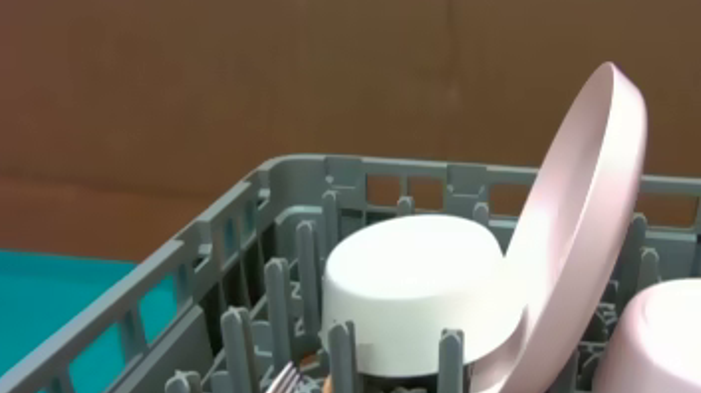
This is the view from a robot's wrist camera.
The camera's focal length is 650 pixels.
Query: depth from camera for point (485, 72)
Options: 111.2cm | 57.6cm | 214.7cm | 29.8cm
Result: 57.6cm
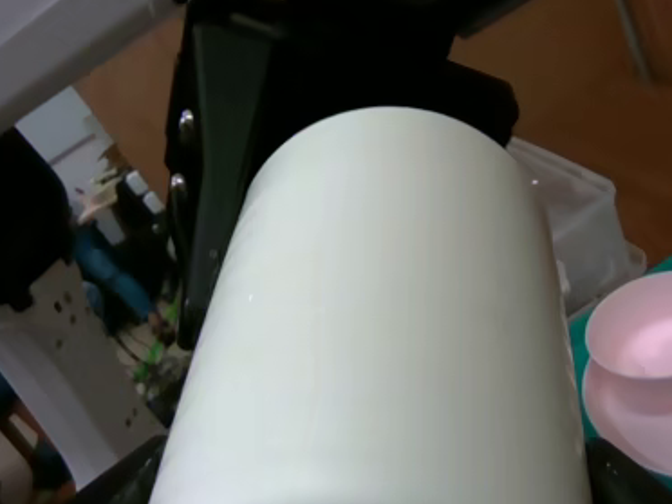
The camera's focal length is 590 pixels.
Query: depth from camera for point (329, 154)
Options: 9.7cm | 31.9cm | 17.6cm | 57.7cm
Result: 9.7cm
